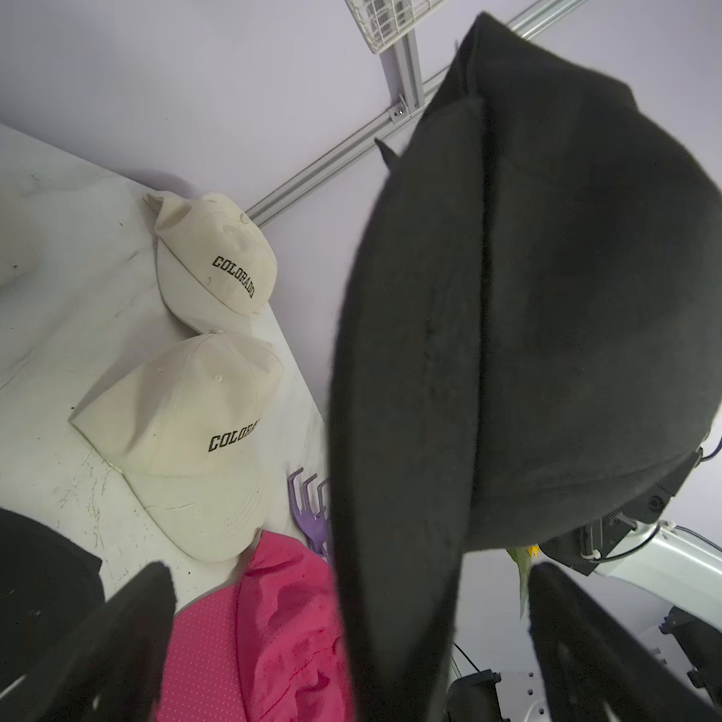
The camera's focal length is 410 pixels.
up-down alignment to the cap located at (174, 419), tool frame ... 12 cm down.
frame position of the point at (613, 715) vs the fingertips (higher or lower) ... Lower.
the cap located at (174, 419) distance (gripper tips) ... 30 cm.
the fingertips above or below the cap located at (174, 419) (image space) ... Below.
